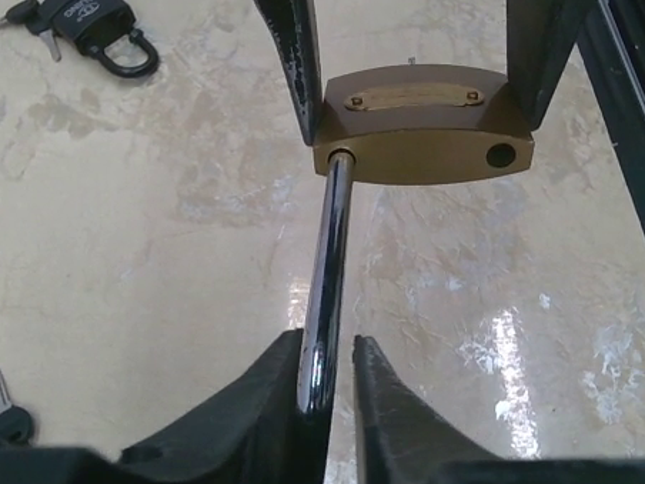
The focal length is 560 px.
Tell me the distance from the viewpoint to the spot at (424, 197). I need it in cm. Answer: 36.0 centimetres
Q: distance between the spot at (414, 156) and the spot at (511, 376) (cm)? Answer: 19.8 centimetres
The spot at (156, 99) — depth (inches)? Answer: 16.6 inches
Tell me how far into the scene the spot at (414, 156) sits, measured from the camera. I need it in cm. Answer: 14.6 centimetres
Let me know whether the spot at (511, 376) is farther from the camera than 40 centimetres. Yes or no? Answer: no
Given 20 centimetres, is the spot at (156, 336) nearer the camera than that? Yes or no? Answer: no
